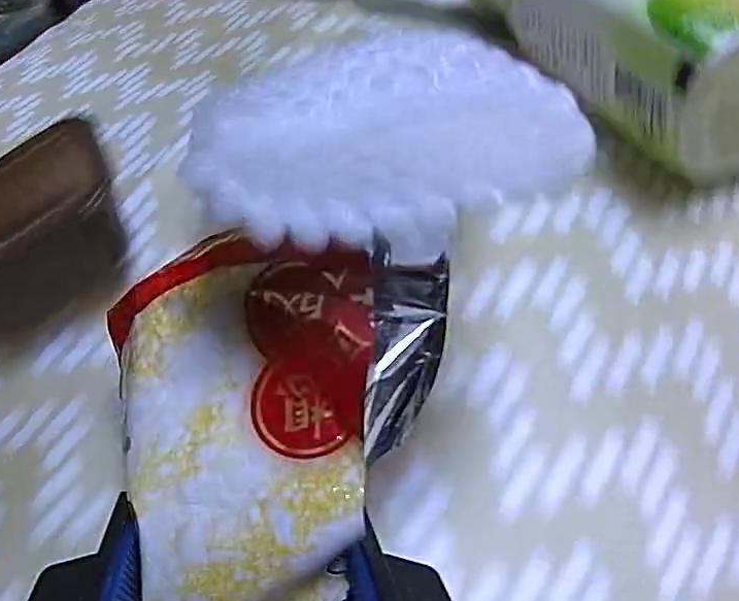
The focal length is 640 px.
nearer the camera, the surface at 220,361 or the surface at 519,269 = The surface at 220,361.
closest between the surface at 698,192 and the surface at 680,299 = The surface at 680,299.
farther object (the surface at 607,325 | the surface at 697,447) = The surface at 607,325.
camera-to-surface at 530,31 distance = 220 mm.
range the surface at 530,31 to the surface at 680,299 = 115 mm.
